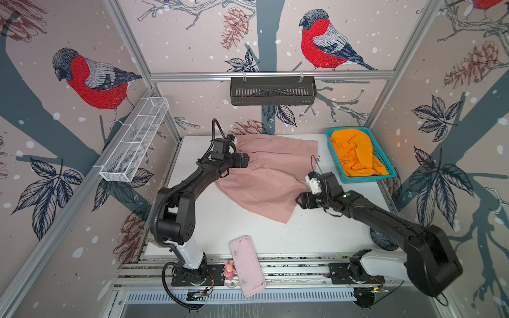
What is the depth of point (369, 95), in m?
1.043
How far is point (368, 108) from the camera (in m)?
1.117
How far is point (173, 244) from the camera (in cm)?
51.1
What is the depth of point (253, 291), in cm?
68.6
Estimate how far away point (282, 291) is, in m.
0.714
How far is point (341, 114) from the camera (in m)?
1.149
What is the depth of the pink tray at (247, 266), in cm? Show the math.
True span ~ 9.6 cm
Endpoints: (235, 269), (259, 262)
Apparent span = sqrt((259 - 235)**2 + (269 - 262)**2) = 25 px
Focal length ~ 190 px
Depth = focal length * true span / apparent span = 190 * 9.6 / 25 = 73.0 cm
